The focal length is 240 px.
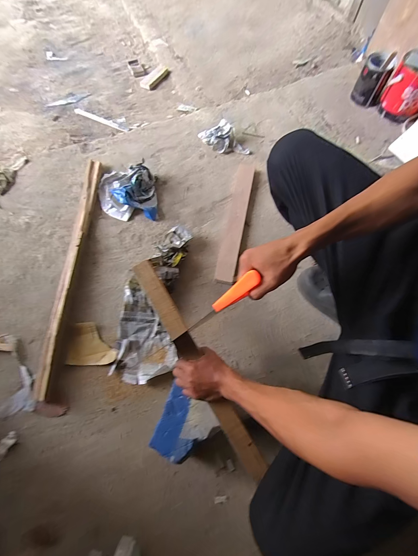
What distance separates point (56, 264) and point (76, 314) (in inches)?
7.58

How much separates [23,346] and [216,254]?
1.986ft

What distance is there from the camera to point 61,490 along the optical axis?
1.672 ft

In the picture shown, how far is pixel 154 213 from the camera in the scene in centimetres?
82.2

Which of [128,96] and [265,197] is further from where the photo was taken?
[128,96]

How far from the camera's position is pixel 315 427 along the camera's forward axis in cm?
25.5

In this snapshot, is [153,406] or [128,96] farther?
[128,96]

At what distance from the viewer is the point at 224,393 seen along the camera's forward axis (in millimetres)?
441

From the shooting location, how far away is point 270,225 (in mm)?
812

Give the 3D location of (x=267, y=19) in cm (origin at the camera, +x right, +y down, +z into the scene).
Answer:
(34.0, -143.9, 148.5)

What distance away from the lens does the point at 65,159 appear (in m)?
0.95

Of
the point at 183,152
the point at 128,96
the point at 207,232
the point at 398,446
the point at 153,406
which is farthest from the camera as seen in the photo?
the point at 128,96

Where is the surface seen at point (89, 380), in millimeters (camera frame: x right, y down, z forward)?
(-313, 275, 615)

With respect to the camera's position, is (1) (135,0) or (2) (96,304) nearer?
(2) (96,304)

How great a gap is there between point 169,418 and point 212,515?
23.9cm

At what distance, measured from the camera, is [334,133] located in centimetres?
99.1

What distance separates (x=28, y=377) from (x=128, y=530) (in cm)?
43.8

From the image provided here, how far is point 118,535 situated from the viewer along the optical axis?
18.48 inches

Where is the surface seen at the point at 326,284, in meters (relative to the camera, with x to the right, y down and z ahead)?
(0.326, 0.024, 0.646)

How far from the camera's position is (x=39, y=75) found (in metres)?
1.20

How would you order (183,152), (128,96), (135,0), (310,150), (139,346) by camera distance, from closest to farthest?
(310,150) → (139,346) → (183,152) → (128,96) → (135,0)

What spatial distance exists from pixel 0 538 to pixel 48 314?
0.51 meters

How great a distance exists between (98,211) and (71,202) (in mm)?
109
